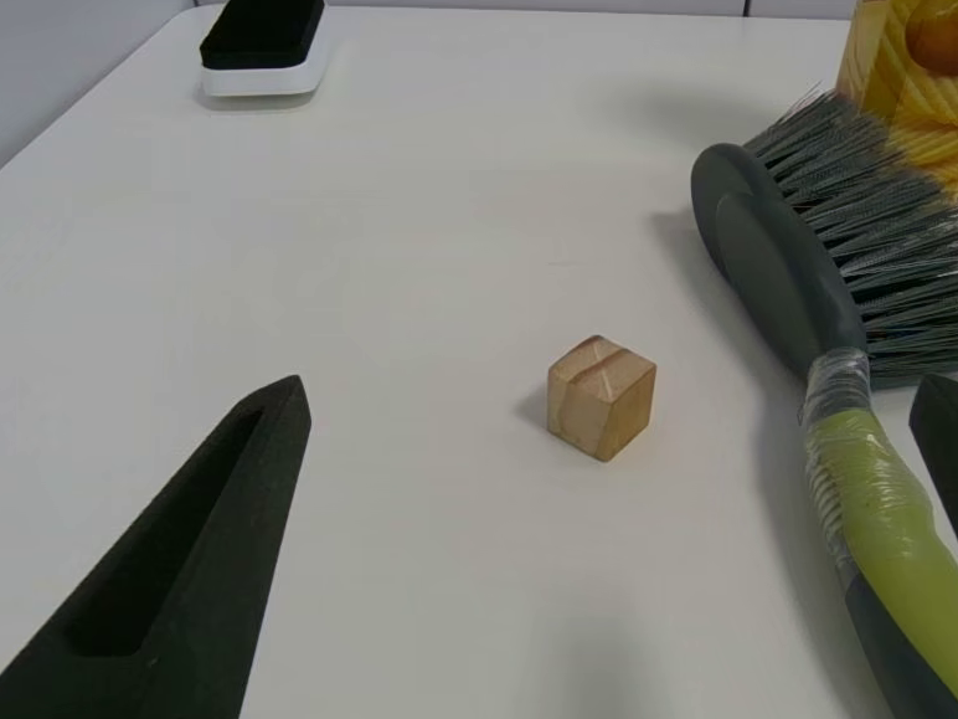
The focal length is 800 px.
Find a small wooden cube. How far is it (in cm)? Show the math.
Position in the image: (603, 396)
Edge pixels: (573, 446), (623, 346)
Span in the image = sqrt((623 - 573)**2 + (446 - 346)**2) = 112 px
Physical span ~ 3.5 cm
Distance from the camera = focal length * physical span / span in the image = 800 * 3.5 / 112 = 25.0 cm
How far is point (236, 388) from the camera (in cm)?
27.5
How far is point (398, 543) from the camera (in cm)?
22.8
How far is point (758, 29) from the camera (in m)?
0.590
